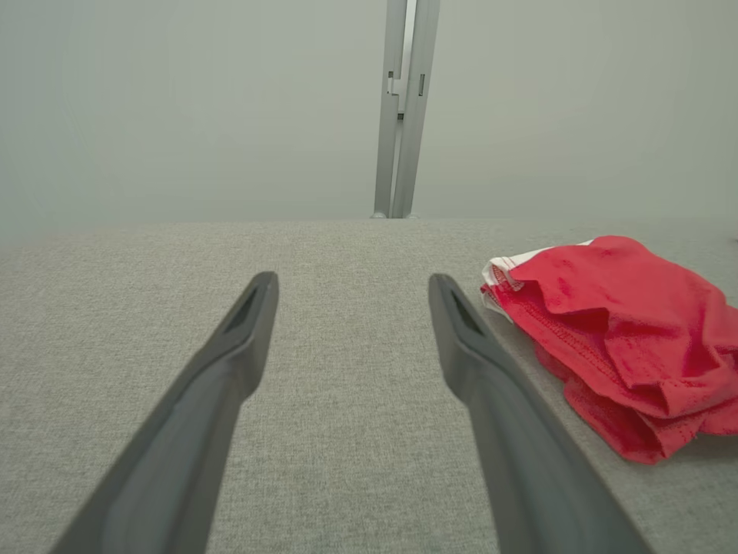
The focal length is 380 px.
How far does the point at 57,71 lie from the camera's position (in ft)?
1.80

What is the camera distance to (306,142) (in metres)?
0.68

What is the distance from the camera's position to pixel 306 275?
326 millimetres

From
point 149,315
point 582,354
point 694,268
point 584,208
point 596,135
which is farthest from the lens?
point 584,208

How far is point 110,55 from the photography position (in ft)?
1.81

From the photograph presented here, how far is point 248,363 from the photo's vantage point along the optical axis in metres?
0.08

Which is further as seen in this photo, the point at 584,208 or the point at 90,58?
the point at 584,208

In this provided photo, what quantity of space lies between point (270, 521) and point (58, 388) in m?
0.16

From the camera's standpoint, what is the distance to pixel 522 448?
67 millimetres

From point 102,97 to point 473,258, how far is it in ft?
2.15

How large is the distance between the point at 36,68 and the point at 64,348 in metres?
0.59

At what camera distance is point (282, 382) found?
0.23m

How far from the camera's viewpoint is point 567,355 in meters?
0.23

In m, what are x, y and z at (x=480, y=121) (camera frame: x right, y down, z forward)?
(0.205, -0.286, 0.692)

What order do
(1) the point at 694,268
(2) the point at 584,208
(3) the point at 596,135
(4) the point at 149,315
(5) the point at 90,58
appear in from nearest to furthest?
(4) the point at 149,315, (1) the point at 694,268, (5) the point at 90,58, (3) the point at 596,135, (2) the point at 584,208

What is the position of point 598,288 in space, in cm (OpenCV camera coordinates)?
(14.8, 0.7, 25.1)

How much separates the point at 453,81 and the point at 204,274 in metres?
0.55

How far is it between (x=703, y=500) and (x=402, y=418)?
15.6cm

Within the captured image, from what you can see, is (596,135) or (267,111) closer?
(267,111)

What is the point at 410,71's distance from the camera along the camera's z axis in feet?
2.07

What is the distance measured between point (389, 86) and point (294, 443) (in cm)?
61.7

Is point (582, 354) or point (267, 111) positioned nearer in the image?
point (582, 354)

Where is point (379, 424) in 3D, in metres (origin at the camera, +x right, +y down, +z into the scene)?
(0.006, 0.082, 0.213)
